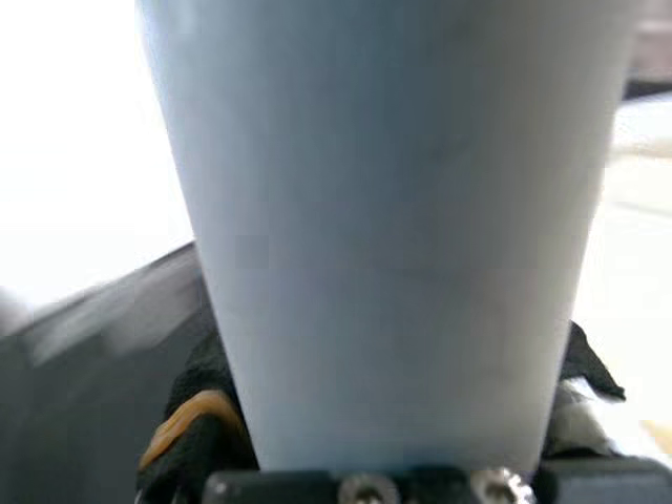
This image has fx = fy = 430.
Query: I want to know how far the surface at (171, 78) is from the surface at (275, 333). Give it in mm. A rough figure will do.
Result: 36 mm
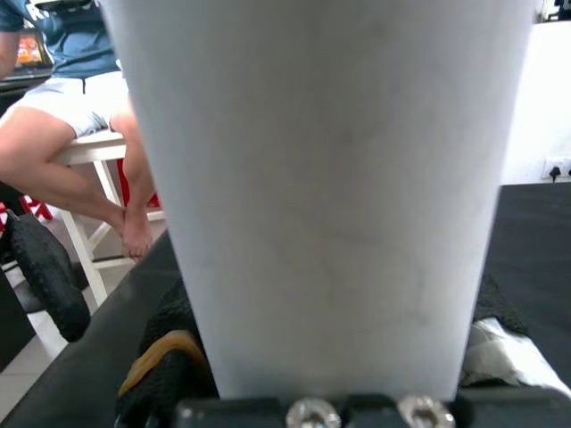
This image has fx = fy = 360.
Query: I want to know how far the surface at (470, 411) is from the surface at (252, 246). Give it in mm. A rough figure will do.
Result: 40 mm
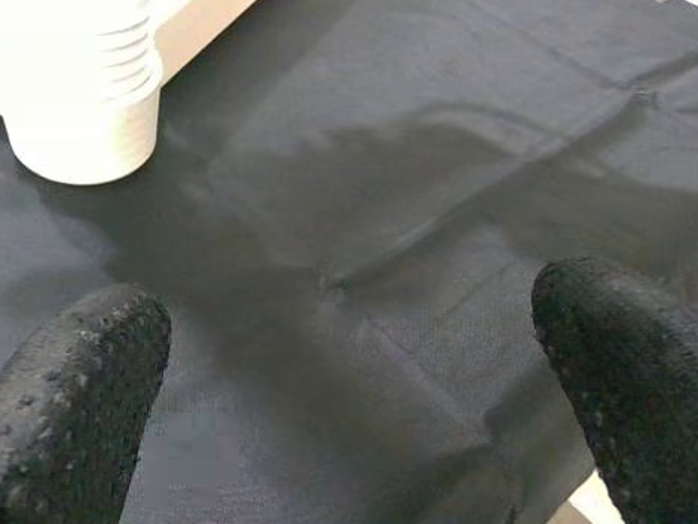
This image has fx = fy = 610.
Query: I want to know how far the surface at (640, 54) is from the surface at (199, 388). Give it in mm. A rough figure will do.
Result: 380 mm
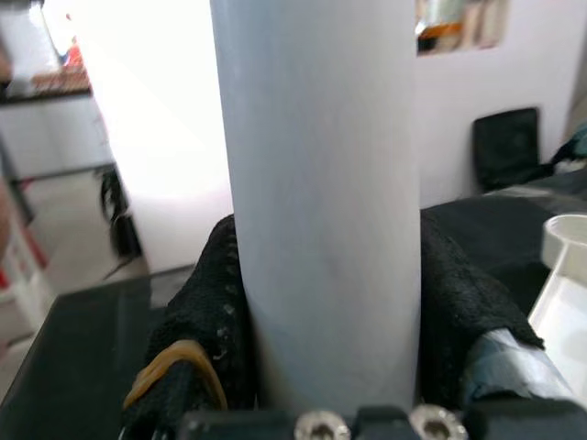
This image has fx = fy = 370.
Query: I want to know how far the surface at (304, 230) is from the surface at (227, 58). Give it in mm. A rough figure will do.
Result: 29 mm
